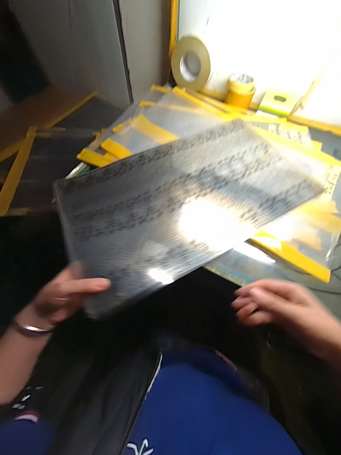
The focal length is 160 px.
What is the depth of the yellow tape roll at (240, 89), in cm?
56.3
